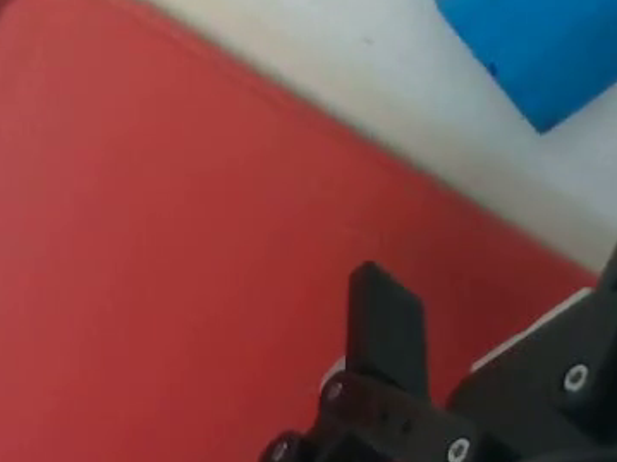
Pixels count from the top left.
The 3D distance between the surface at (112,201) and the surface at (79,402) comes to 9 centimeters.
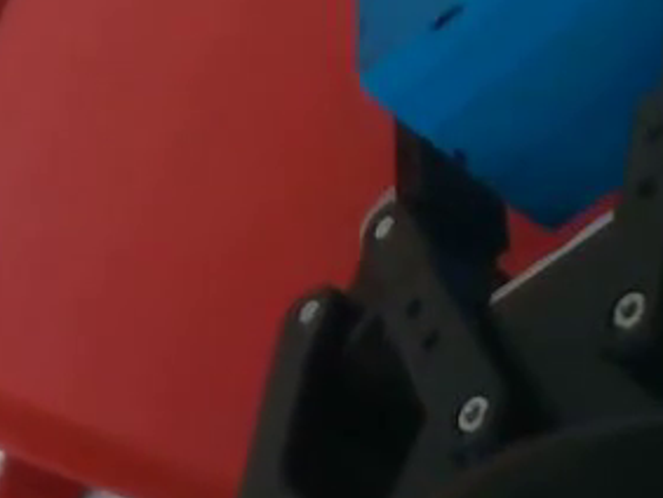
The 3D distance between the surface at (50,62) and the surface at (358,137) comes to 9 centimeters.
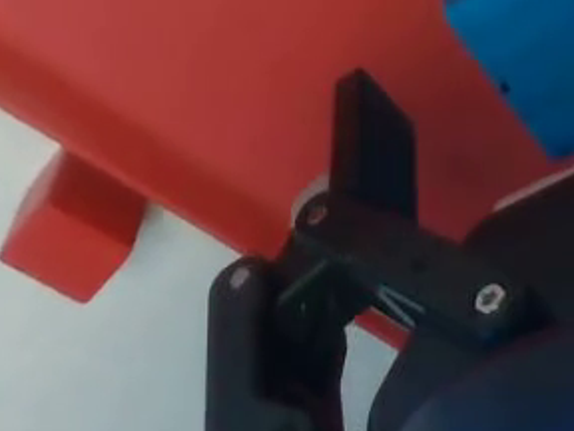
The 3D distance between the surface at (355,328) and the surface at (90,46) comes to 13 centimeters.
